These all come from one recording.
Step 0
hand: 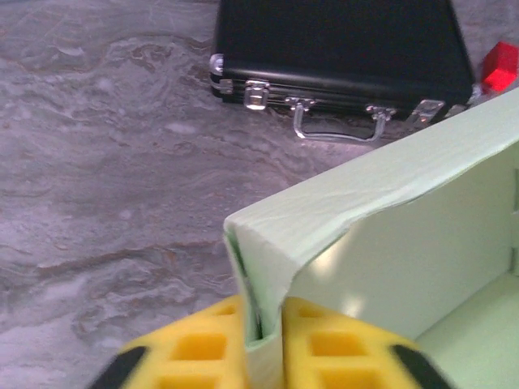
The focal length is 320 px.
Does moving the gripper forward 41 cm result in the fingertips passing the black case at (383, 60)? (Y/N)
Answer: Y.
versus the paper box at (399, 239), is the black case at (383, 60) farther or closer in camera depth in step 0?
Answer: Farther.
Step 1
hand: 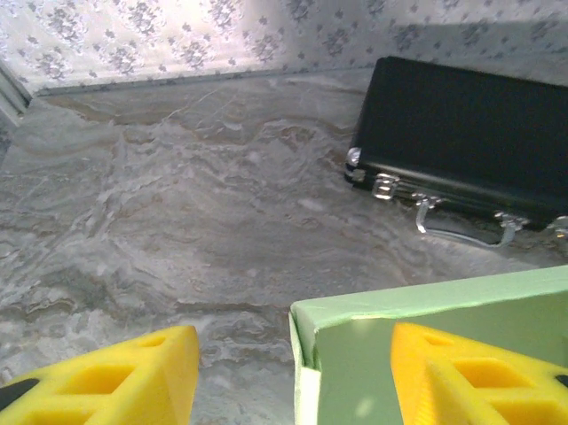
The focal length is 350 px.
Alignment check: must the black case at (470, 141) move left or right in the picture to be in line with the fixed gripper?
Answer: Left.
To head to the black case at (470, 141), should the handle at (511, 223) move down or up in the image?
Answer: Up.
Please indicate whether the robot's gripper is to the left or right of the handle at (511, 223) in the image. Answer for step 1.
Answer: Left.
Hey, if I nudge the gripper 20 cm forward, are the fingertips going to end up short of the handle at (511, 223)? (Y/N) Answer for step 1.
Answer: Y.
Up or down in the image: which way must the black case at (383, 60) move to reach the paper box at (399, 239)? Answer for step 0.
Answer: Down.
